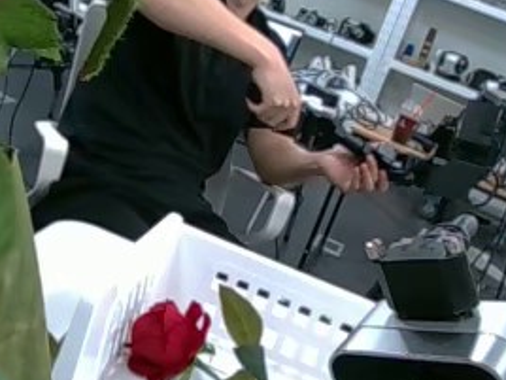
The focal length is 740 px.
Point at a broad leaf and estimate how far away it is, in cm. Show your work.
Position in the image: (242, 322)
Opposite edges: (237, 292), (247, 344)
Size in pixels = √((247 − 237)² + (344 − 292)²) = 53 px
Actual size ≈ 5.1 cm
Depth = focal length × actual size ÷ size in pixels = 740 × 5.1 ÷ 53 = 71.2 cm
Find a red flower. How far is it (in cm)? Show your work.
Position in the image: (161, 343)
Opposite edges: (134, 372), (199, 306)
Size in pixels = √((199 − 134)² + (372 − 306)²) = 93 px
Actual size ≈ 8.9 cm
Depth = focal length × actual size ÷ size in pixels = 740 × 8.9 ÷ 93 = 70.8 cm
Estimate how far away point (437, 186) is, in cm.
104.0
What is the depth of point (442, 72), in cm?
553.2
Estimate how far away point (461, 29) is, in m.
5.49
